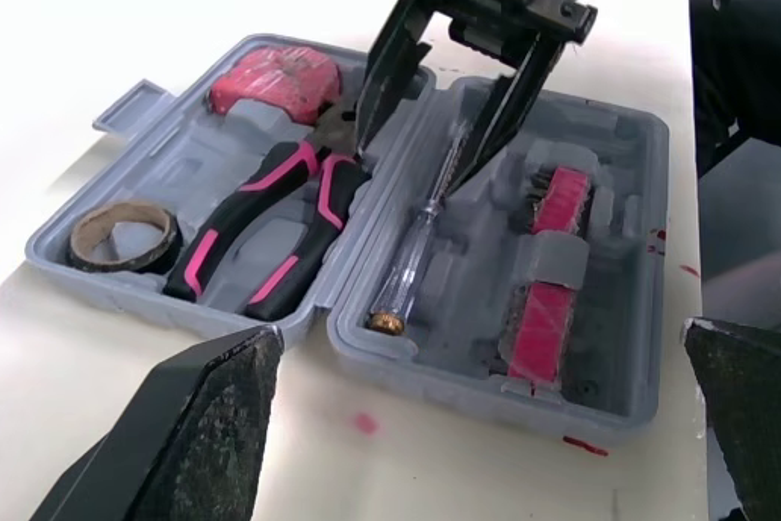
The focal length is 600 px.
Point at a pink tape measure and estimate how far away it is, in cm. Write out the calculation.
Pixel: (279, 79)
Opposite edges: (221, 75), (341, 89)
Size in the image = sqrt((341 - 221)^2 + (89 - 75)^2) = 121 px
Physical size: about 6.3 cm
Distance = focal length * physical size / size in the image = 600 * 6.3 / 121 = 31.2 cm
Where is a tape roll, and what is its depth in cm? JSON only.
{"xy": [123, 237], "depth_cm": 23.7}
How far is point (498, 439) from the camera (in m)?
0.205
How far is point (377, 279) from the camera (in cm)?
23.0
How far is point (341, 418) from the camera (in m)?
0.206
